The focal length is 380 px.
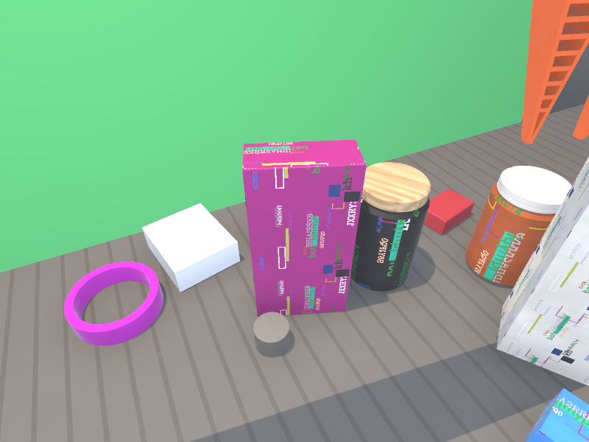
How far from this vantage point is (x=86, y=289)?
415mm

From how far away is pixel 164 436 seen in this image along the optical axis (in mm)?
316

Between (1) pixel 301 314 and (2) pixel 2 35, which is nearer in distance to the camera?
(1) pixel 301 314

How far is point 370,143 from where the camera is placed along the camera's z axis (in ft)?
2.896

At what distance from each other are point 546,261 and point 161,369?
0.355m

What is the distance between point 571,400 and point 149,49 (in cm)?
64.6

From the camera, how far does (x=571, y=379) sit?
35.3 centimetres

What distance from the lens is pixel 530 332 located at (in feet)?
1.133

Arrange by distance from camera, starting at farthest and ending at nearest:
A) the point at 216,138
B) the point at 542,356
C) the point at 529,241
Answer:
the point at 216,138 → the point at 529,241 → the point at 542,356

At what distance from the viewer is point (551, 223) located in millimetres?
335

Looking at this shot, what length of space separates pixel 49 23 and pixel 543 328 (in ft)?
2.178

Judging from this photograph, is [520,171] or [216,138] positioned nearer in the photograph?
[520,171]

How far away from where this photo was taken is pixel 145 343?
0.382m

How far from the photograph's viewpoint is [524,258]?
40.4 centimetres

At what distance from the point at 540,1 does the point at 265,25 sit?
1.701 ft

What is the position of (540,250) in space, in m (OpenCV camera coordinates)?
(0.223, 0.026, 0.344)

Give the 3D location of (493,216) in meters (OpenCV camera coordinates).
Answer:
(0.212, -0.005, 0.402)

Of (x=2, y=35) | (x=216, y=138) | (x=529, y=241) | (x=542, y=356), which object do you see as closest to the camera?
(x=542, y=356)

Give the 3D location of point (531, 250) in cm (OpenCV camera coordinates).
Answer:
(24.8, 3.0, 39.6)

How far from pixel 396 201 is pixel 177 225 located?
0.877 feet

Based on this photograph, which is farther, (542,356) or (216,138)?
(216,138)

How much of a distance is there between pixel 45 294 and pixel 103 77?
0.320 meters

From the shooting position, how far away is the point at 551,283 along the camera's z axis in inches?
12.10
